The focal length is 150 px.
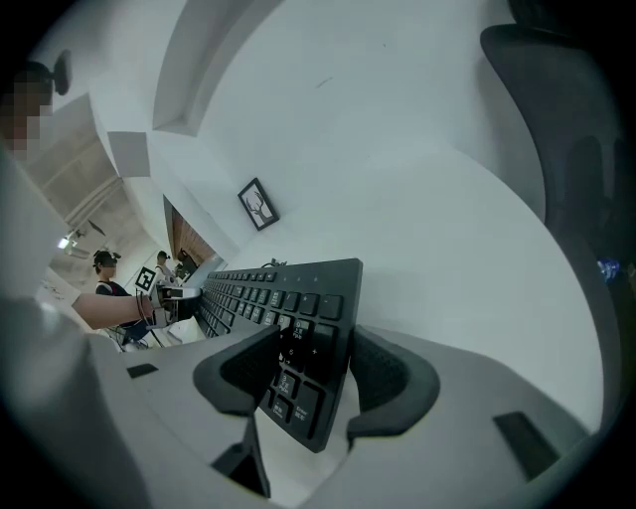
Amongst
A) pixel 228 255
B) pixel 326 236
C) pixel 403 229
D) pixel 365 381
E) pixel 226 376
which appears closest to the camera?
pixel 226 376

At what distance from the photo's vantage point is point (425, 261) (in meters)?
0.14

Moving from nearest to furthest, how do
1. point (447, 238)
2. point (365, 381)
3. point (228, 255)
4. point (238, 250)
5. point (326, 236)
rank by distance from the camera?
point (365, 381) < point (447, 238) < point (326, 236) < point (238, 250) < point (228, 255)

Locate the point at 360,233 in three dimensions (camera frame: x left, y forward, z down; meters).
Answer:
(-0.067, 0.237, -0.030)

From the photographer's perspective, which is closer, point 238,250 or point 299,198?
point 299,198

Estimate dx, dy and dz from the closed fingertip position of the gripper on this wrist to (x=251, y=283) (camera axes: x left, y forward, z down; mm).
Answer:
(63, 42, -19)

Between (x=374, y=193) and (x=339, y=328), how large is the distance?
0.29 m

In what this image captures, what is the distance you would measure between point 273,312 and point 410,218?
0.21m

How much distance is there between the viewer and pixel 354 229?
9.98 inches

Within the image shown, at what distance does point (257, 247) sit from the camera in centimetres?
51.5

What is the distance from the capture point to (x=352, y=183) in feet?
1.41

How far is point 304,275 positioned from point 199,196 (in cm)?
68.4

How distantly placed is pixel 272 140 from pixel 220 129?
27.0 cm

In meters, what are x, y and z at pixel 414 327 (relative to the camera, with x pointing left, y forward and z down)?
(-0.082, 0.108, 0.065)

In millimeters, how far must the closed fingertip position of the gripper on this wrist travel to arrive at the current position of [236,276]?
123

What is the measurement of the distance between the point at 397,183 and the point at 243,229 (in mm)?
649

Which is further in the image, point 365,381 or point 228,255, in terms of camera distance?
point 228,255

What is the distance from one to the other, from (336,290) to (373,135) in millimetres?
404

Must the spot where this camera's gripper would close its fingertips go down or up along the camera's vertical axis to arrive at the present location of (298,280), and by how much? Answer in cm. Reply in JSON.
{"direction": "up", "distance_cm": 2.9}

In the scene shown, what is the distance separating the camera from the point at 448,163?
0.716 feet

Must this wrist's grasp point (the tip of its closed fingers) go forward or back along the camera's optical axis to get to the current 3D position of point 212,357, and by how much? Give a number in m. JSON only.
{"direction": "back", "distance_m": 0.053}

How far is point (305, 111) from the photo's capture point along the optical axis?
0.32 metres

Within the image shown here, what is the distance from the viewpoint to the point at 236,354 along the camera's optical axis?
0.06m

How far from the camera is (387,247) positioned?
0.19 meters

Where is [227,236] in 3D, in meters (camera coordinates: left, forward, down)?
(0.415, 0.615, -0.069)

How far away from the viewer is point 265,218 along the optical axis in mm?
638
